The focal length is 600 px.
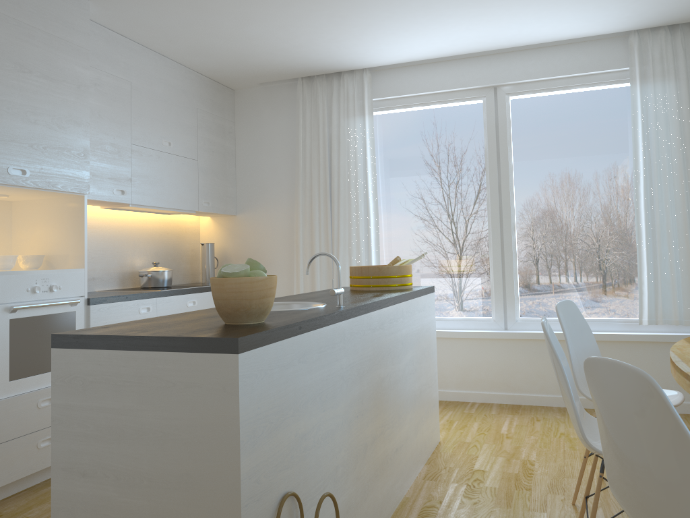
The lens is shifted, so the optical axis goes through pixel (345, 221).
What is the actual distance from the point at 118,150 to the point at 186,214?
1.42 meters

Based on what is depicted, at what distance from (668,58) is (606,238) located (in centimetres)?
134

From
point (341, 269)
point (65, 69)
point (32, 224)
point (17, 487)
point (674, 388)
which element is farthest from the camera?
point (341, 269)

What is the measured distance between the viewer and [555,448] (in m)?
3.47

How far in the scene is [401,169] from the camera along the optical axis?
4.99 meters

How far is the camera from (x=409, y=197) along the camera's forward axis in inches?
195

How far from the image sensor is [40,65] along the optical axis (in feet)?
10.4

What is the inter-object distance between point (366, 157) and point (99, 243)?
216 cm

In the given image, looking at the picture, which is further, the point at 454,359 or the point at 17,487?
the point at 454,359

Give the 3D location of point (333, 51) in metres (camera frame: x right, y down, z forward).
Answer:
(-0.09, -1.29, 4.53)

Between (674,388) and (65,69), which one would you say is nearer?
(65,69)

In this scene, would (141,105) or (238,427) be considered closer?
(238,427)

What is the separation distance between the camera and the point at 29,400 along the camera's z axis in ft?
9.89

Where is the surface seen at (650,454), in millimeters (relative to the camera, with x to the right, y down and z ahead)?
(639, 488, 1247)

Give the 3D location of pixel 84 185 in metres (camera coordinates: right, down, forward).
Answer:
(-1.50, -0.21, 3.43)

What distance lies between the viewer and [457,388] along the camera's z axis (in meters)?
4.66

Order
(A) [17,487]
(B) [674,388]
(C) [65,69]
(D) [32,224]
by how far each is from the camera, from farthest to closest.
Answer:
(B) [674,388]
(D) [32,224]
(C) [65,69]
(A) [17,487]

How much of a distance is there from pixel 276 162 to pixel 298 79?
2.47 ft

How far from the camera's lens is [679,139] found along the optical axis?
4.13m

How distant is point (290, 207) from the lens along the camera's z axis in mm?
5230

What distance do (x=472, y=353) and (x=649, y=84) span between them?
92.8 inches

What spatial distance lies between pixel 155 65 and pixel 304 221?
1.71 metres

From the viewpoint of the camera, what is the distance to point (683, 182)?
13.4 feet
